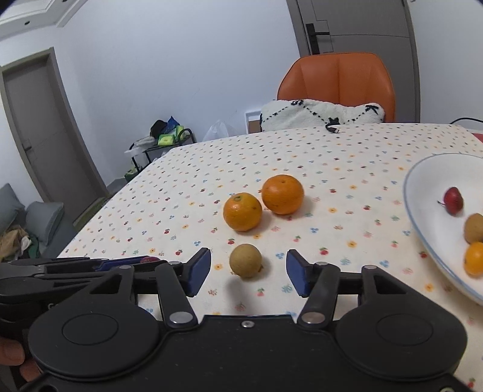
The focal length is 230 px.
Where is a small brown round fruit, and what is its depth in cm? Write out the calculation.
Location: (245, 260)
Endpoints: (232, 251), (260, 270)
Size in pixels = sqrt((260 - 232)**2 + (270 - 251)**2) = 34 px
Real size ~ 2.7 cm
Distance = focal length * real size / size in pixels = 230 * 2.7 / 34 = 18.3 cm
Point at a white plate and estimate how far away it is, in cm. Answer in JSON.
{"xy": [423, 193], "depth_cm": 16.7}
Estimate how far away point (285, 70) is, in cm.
142.7
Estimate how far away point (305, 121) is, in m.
0.752
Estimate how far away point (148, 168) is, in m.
0.476
